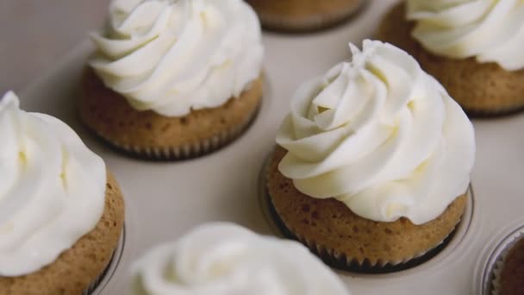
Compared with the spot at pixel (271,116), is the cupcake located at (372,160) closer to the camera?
yes
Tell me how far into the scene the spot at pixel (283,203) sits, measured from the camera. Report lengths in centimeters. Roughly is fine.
31 cm
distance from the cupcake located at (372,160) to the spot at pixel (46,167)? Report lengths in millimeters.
103 mm
